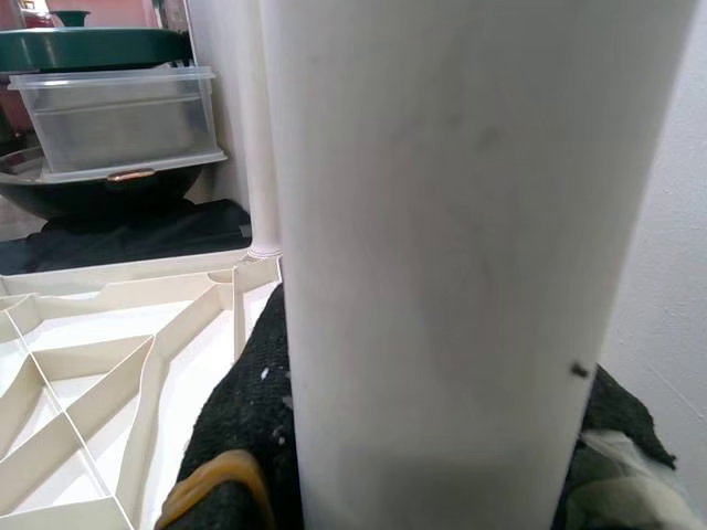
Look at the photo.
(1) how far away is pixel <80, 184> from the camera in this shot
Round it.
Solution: Roughly 68 cm
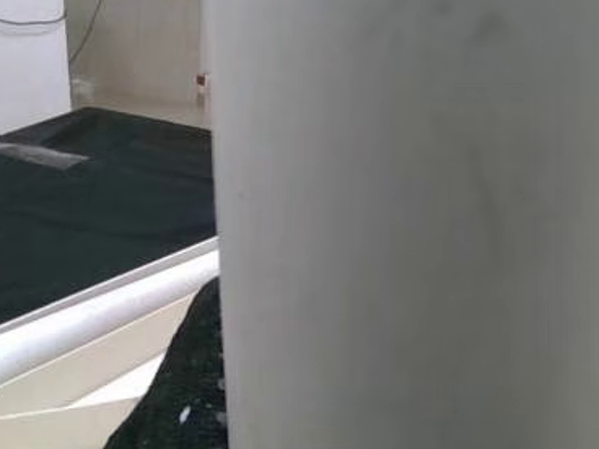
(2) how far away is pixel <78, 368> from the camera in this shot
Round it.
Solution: Roughly 39 cm
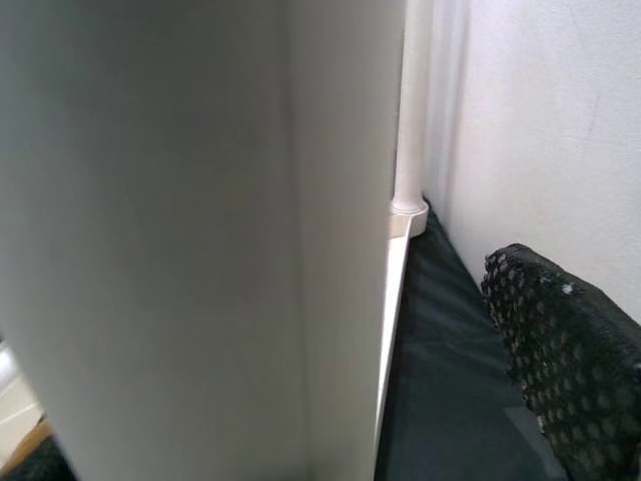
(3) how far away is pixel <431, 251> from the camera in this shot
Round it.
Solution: Roughly 55 cm
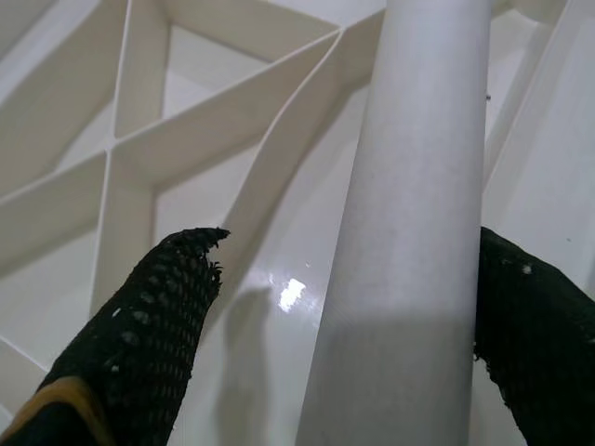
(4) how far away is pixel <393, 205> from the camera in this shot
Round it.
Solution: Roughly 8 cm
